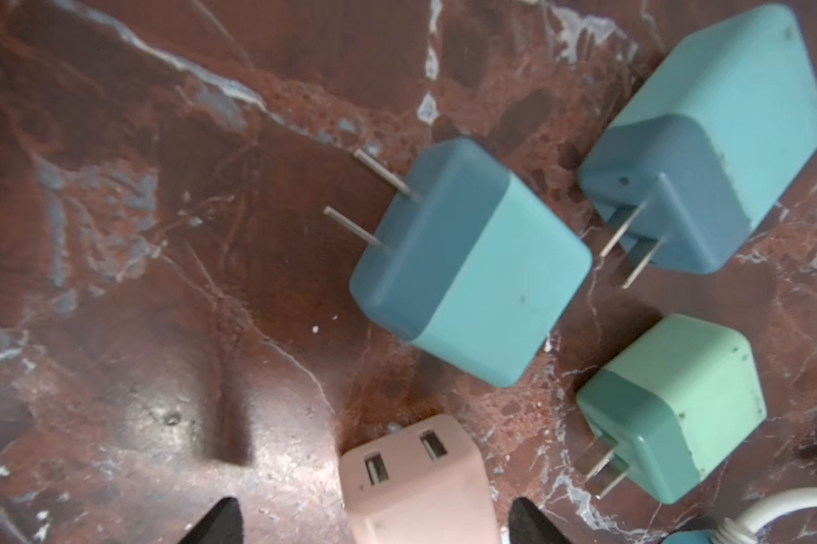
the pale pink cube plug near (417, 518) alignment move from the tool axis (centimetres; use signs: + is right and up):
+1.1, -0.1
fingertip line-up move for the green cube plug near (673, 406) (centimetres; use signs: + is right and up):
+8.9, +1.8
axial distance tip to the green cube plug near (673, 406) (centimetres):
2.1
